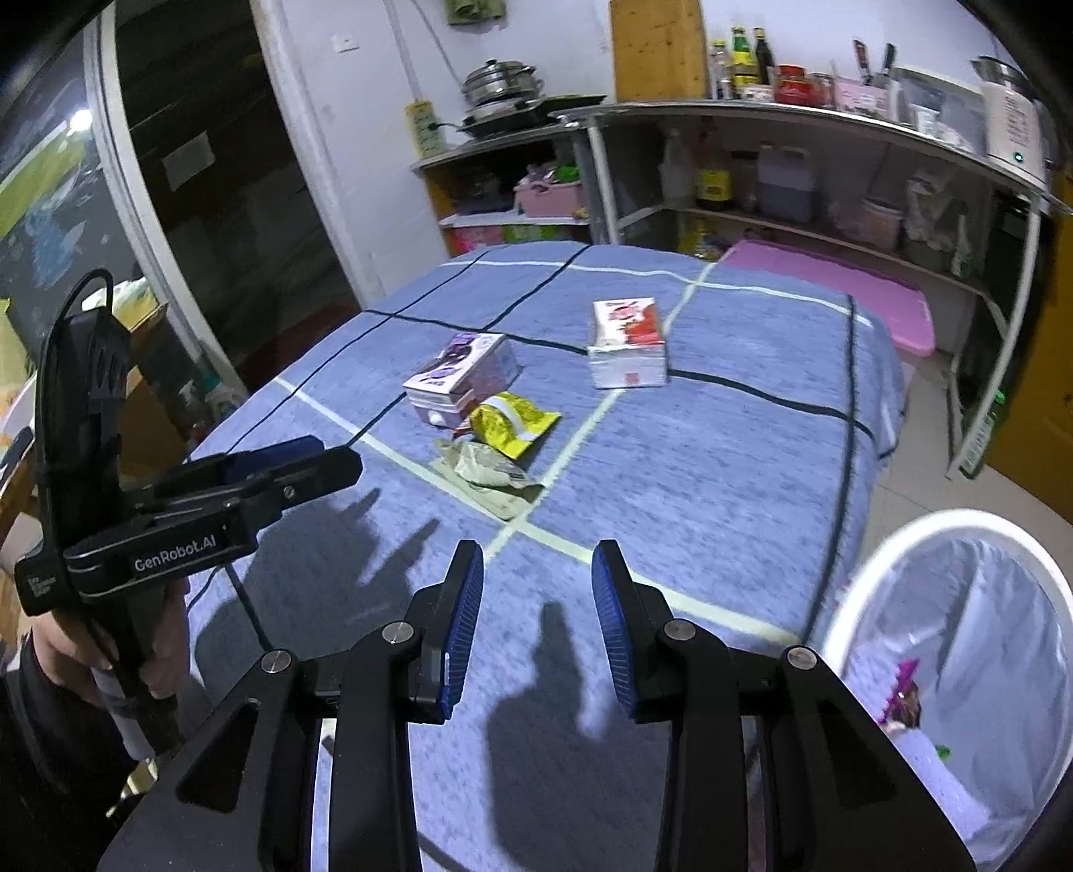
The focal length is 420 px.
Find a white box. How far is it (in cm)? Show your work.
Location: (628, 352)
Edges: (590, 345), (665, 341)
Apparent span = √((665 - 590)² + (345 - 341)²) = 75 px
True span ≈ 5.0 cm
Distance from the camera = focal length · true span / apparent span = 420 · 5.0 / 75 = 28.0 cm
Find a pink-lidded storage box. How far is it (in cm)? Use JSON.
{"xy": [836, 277], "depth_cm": 70.7}
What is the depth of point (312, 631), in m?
0.195
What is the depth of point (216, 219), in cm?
207.9
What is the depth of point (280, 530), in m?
0.258
